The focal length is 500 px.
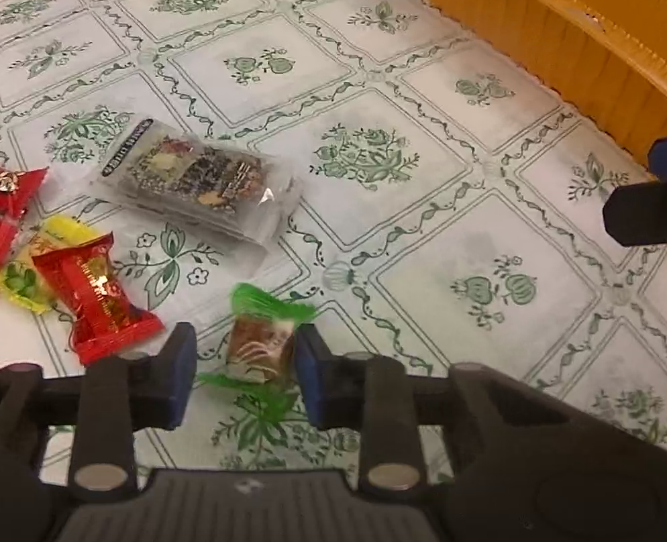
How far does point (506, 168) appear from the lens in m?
0.239

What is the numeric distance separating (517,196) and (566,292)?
5.4cm

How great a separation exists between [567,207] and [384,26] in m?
0.165

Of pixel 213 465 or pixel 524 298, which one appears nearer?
pixel 213 465

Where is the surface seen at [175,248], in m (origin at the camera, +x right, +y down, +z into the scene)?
(-0.064, -0.009, 0.196)

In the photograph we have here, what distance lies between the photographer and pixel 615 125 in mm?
254

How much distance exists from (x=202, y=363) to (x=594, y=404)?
0.154 m

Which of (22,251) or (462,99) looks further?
(462,99)

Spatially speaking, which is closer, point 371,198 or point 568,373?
point 568,373

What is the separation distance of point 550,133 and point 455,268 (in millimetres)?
118

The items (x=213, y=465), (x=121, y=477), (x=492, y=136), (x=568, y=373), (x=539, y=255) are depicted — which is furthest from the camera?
(x=492, y=136)

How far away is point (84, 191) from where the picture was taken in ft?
0.672

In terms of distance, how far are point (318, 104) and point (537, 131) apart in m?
0.125

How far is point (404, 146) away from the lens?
0.785 feet

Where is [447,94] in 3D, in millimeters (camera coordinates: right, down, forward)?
(67, -97, 265)

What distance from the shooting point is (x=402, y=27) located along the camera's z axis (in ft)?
0.981

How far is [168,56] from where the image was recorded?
26.0cm

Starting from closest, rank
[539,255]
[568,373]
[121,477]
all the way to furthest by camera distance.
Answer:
[121,477] → [568,373] → [539,255]

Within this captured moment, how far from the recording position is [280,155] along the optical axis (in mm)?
228

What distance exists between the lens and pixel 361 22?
0.971ft

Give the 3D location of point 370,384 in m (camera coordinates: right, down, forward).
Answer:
(0.007, 0.021, 0.094)

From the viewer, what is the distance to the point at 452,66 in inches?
11.08

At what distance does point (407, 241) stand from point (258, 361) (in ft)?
0.277
